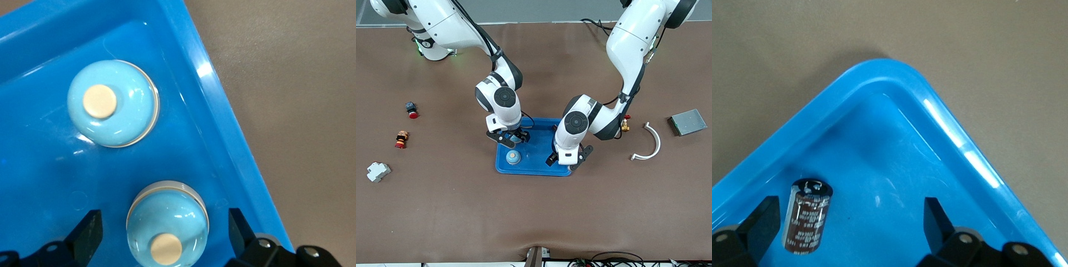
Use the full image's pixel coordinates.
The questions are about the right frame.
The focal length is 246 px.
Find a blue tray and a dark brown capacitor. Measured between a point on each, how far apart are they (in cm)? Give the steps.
Blue tray: pixel (871, 73), depth ≈ 14.8 cm
Dark brown capacitor: pixel (807, 216), depth ≈ 16.8 cm
Difference in the image plane ≈ 10.4 cm
Depth difference = 16.8 - 14.8 = 2.0 cm
Distance = √(difference in the image plane² + depth difference²) = √(10.4² + 2.0²) = 10.6 cm
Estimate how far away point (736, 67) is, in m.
0.17
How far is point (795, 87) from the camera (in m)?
0.18
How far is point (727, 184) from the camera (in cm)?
15.8
